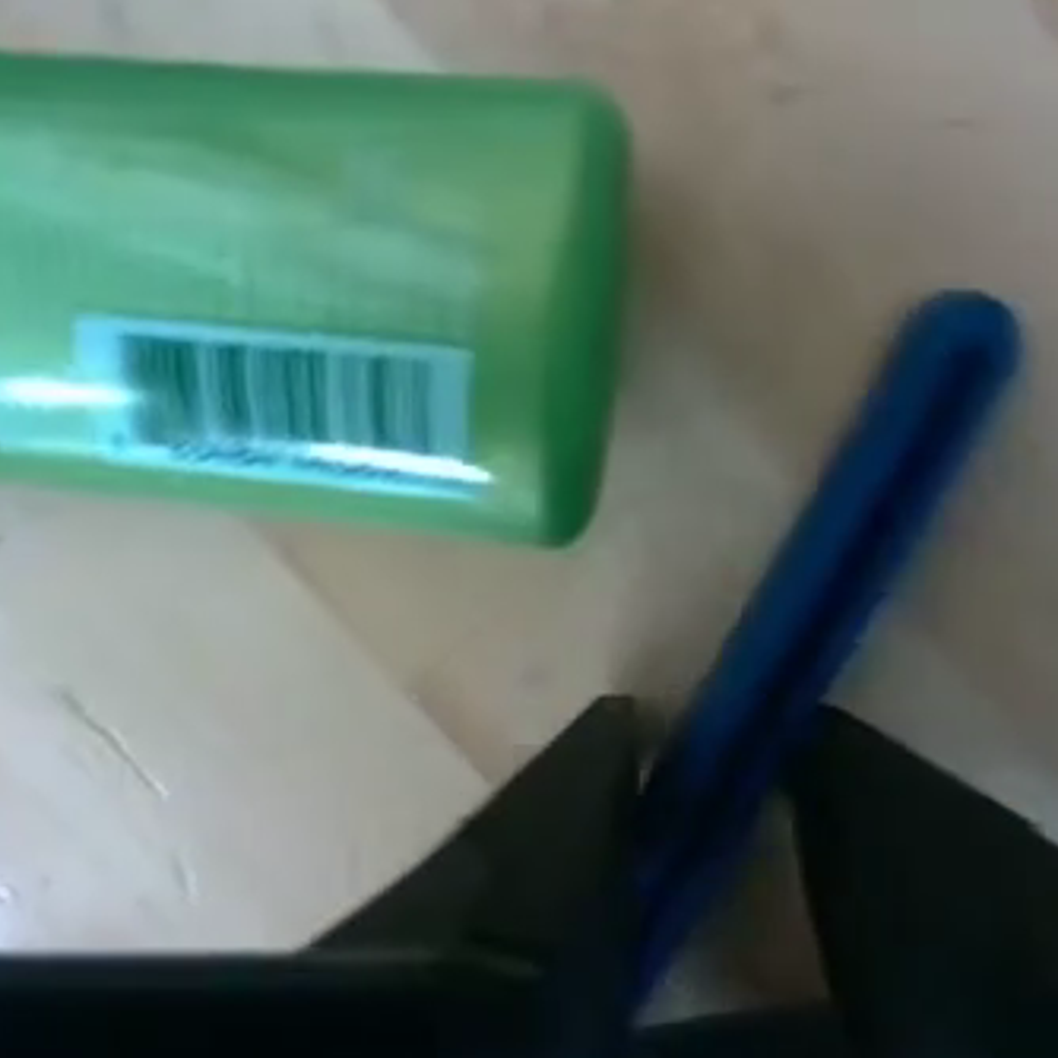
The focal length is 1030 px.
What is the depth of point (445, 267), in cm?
7.4
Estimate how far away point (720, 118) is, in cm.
9.9
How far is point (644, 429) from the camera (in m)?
0.104
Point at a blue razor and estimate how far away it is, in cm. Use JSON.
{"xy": [834, 540], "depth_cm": 9.8}
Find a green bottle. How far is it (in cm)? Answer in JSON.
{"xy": [121, 286], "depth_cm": 7.4}
